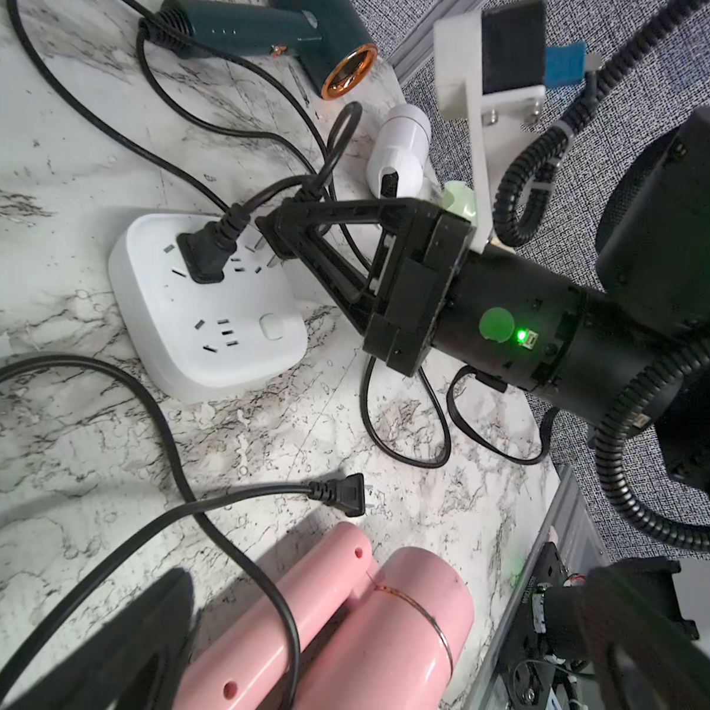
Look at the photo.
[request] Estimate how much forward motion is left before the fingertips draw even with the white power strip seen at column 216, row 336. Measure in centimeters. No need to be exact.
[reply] 14 centimeters.
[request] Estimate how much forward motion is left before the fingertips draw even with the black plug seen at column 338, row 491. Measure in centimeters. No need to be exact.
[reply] 14 centimeters.
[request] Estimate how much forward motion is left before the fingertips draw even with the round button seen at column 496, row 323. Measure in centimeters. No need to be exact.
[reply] 9 centimeters.
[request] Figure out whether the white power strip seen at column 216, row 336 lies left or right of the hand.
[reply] Left.
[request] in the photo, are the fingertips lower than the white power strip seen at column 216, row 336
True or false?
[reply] True.
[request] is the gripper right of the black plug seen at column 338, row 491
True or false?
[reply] True.
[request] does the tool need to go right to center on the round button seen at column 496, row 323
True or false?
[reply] True.
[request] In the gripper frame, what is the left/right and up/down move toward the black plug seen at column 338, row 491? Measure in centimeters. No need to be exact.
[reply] 3 centimeters left; 10 centimeters down.
